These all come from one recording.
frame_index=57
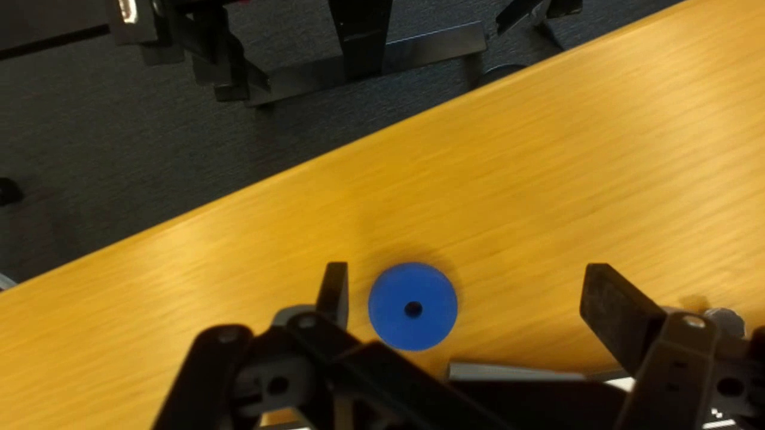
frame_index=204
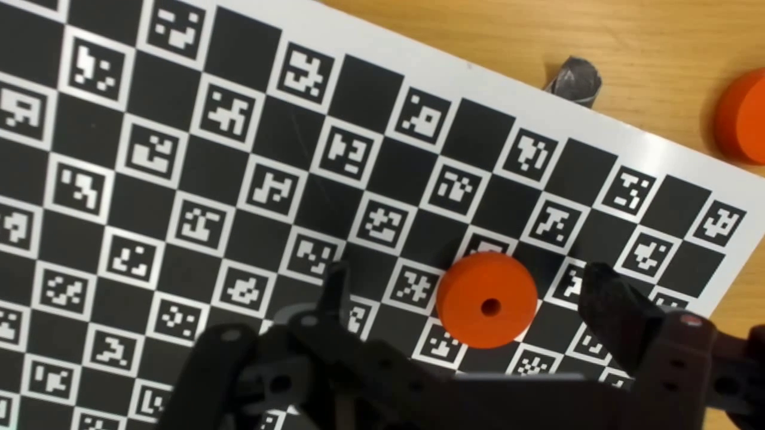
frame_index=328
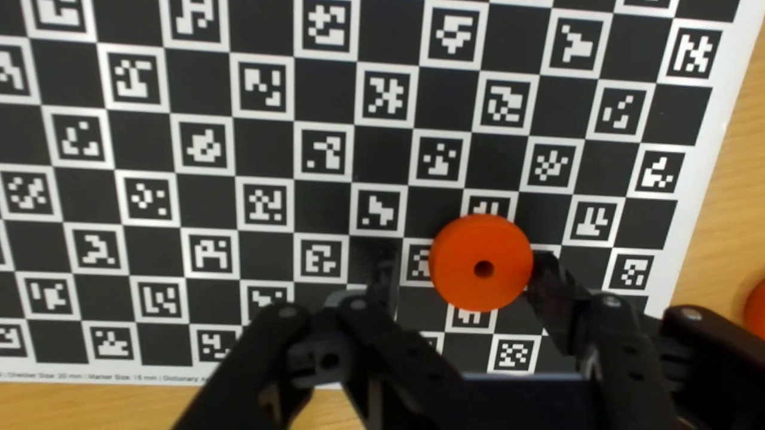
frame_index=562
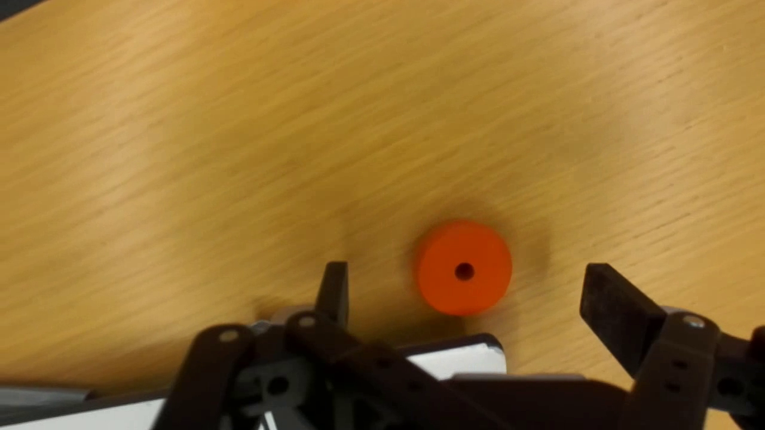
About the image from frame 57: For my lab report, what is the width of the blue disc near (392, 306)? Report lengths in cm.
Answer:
4 centimeters
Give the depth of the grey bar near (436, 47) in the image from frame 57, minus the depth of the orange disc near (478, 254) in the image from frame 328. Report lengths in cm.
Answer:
93 centimeters
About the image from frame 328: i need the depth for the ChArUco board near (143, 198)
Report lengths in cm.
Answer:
15 centimeters
